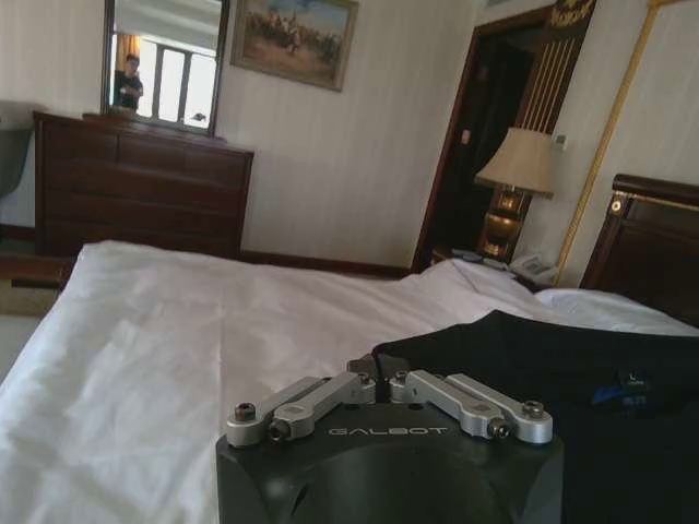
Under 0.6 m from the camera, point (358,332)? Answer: no
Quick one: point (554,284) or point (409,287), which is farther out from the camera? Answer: point (554,284)
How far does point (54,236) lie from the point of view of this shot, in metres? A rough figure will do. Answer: approximately 2.4 m
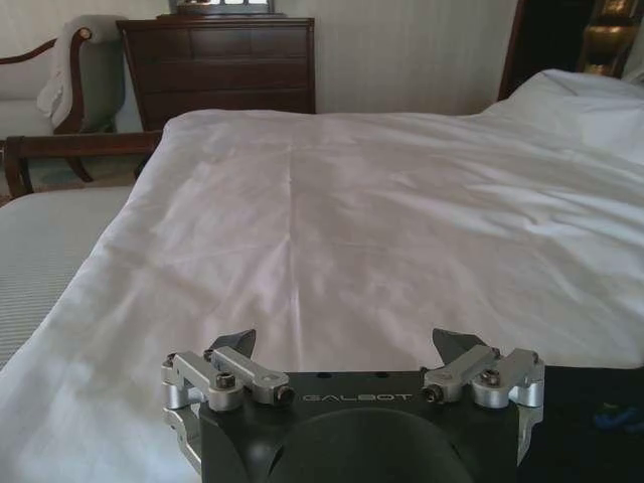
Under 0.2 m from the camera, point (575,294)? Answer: no
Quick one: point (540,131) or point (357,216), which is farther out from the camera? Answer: point (540,131)
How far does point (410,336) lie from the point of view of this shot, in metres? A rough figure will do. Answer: approximately 0.4 m
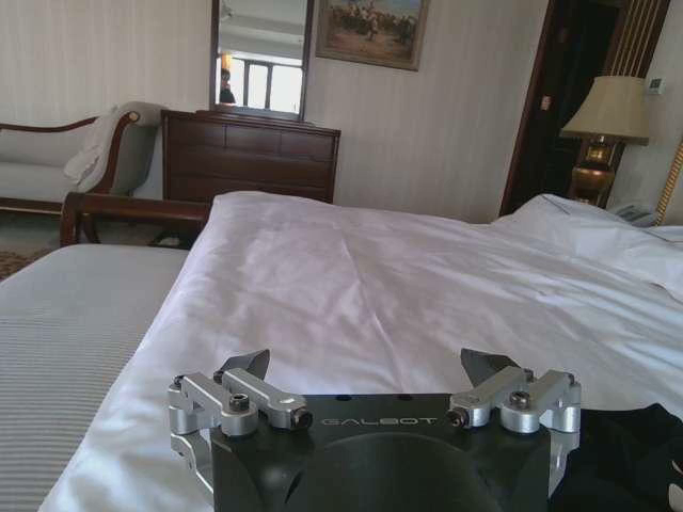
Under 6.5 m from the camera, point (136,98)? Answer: yes
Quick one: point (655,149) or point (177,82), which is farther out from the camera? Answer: point (177,82)
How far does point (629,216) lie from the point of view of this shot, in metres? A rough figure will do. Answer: approximately 2.0 m
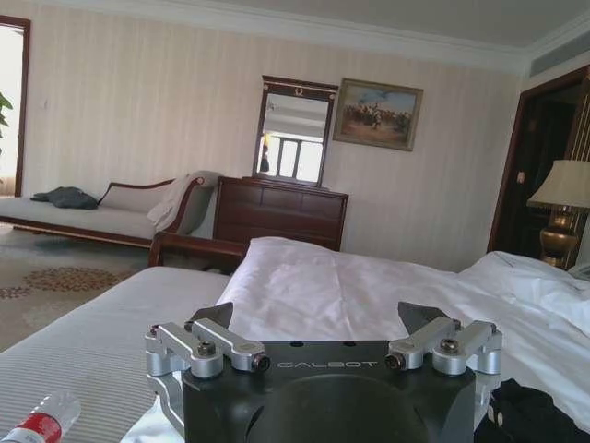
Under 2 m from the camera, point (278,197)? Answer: no
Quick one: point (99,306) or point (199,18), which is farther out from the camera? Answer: point (199,18)
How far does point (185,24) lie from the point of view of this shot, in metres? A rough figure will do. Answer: approximately 3.4 m
